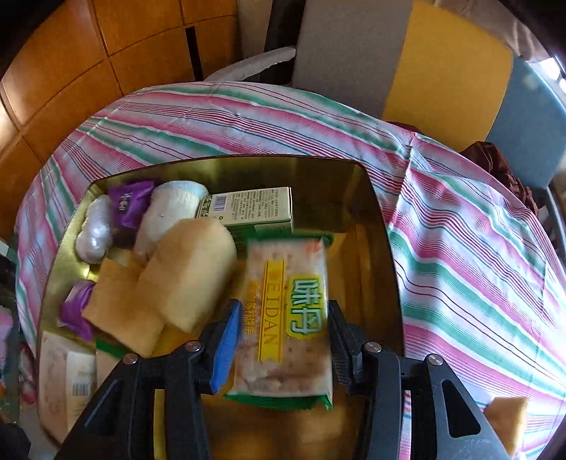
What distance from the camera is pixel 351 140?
9.61 inches

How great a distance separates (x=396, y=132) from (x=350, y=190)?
234 mm

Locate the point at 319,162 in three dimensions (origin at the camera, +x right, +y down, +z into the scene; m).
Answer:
(0.029, -0.064, 0.156)

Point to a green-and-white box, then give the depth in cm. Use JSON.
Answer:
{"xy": [248, 207], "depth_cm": 15.4}

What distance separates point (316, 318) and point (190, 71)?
1.167 metres

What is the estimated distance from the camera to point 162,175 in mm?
170

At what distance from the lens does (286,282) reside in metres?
0.127

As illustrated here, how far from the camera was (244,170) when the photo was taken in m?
0.168

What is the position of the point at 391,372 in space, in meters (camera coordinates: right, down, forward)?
(0.040, 0.045, 0.062)

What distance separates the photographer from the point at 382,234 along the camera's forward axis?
4.96 inches

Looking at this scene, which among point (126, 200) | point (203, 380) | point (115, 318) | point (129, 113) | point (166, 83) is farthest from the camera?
point (166, 83)

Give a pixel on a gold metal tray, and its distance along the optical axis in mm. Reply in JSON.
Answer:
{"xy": [380, 255], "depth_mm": 128}

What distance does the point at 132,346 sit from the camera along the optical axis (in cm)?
11.6

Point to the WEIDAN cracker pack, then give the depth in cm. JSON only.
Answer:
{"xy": [287, 318], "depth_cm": 11.5}

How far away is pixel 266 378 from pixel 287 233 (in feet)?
0.320

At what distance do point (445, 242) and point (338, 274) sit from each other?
12.7 centimetres

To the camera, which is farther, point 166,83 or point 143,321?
point 166,83

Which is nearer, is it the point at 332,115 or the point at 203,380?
the point at 203,380

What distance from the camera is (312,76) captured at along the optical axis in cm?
63.2

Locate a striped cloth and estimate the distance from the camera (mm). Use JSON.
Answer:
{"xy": [460, 226], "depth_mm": 185}

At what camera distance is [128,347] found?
11.8cm
